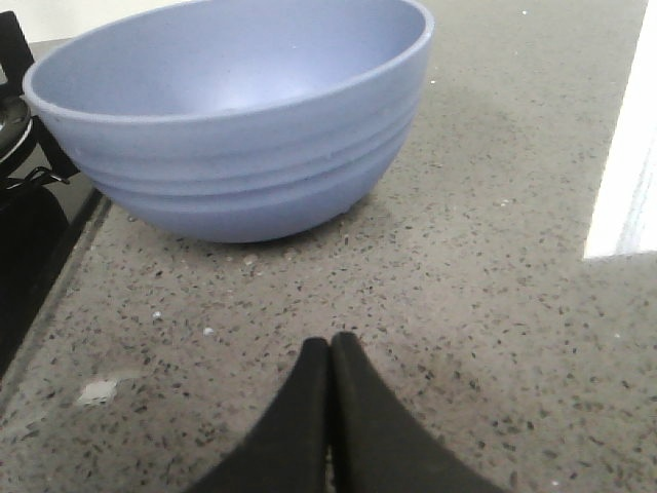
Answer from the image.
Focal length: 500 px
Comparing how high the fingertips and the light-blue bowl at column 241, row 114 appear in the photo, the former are lower.
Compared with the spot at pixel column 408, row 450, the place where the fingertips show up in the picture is higher.
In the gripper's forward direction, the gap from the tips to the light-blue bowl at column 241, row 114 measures 3.7 centimetres.
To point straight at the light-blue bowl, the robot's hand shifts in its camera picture up.
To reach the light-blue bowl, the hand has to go left.
